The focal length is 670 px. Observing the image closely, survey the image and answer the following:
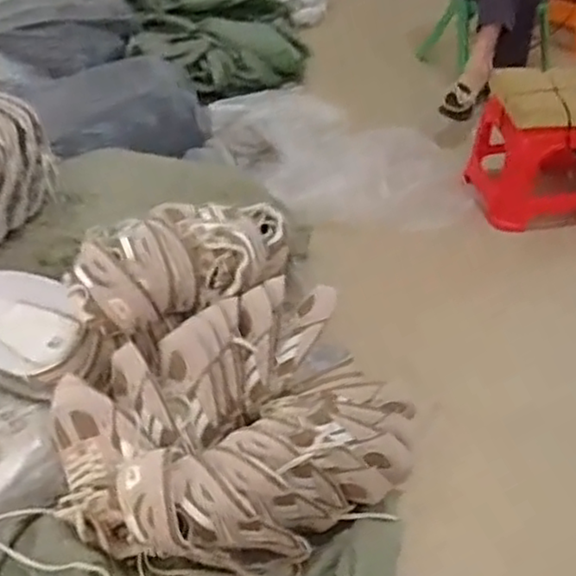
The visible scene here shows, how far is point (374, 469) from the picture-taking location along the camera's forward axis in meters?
0.938

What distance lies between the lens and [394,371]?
69.24 inches

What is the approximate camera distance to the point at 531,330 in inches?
63.01

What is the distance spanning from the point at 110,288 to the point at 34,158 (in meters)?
0.409

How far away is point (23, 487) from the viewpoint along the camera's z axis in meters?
0.998

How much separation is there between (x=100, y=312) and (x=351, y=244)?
766 mm

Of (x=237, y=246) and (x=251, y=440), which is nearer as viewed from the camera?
(x=251, y=440)

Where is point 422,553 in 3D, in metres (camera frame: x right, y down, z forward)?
(0.232, 0.460, 1.081)

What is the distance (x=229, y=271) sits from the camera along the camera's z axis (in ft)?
3.680

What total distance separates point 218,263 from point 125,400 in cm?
26.6

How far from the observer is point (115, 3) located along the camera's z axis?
212.6 cm

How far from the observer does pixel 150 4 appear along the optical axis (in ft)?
7.130

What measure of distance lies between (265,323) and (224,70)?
1.257 m

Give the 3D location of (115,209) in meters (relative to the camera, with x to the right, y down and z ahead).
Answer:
(-0.309, -0.135, 1.371)

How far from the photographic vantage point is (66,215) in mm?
1356

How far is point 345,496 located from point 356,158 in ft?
2.907

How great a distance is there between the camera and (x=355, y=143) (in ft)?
5.610

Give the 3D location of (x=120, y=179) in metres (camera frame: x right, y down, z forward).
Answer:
(-0.302, -0.193, 1.392)

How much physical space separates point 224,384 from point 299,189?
0.704 m
